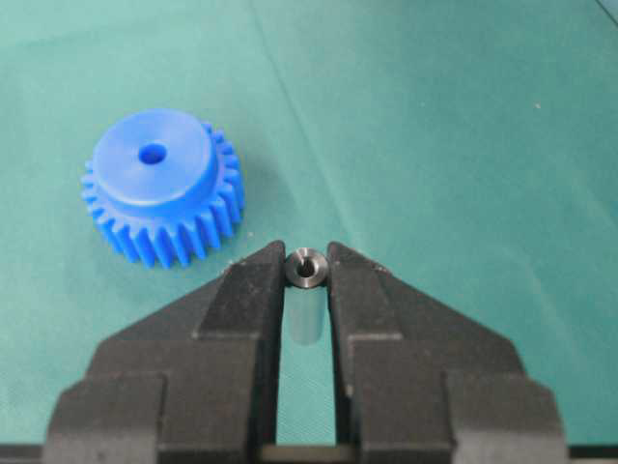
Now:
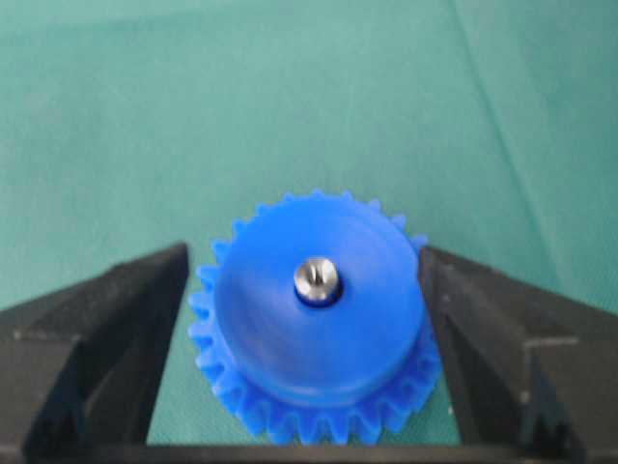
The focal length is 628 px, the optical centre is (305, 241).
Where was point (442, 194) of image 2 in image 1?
[246, 120]
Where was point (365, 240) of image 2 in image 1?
[178, 128]
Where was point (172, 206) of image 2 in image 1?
[73, 145]
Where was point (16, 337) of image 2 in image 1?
on the gripper
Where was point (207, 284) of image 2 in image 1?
[90, 167]
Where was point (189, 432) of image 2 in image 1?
[90, 265]
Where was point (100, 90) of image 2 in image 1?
[20, 82]
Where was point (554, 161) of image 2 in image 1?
[316, 95]
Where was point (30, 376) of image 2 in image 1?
on the gripper
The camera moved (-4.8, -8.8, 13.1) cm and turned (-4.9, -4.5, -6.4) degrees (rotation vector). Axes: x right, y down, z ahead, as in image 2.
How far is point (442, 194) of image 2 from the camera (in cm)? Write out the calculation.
Same point in image 1: (246, 120)
Lens distortion: small
Corrected for the turn = (246, 120) rotated by (4.9, 4.5, 6.4) degrees = (312, 61)
Shift in y = 61 - 194 = -133 px
Pixels from centre = 61 - 241 = -180 px
Depth = (focal length * move down - pixels from centre * move ahead) / shift = (628 * (-8.8) - (-180) * 13.1) / (-133) = (-5526.4 - (-2358)) / (-133) = -3168.4 / (-133) = 23.8 cm
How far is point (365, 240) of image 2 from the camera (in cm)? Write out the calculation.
Same point in image 1: (178, 128)
Lens distortion: small
Corrected for the turn = (178, 128) rotated by (4.9, 4.5, 6.4) degrees = (243, 62)
Shift in y = 62 - 240 = -178 px
Pixels from centre = 62 - 241 = -179 px
Depth = (focal length * move down - pixels from centre * move ahead) / shift = (628 * (-8.8) - (-179) * 13.1) / (-178) = (-5526.4 - (-2344.9)) / (-178) = -3181.5 / (-178) = 17.9 cm
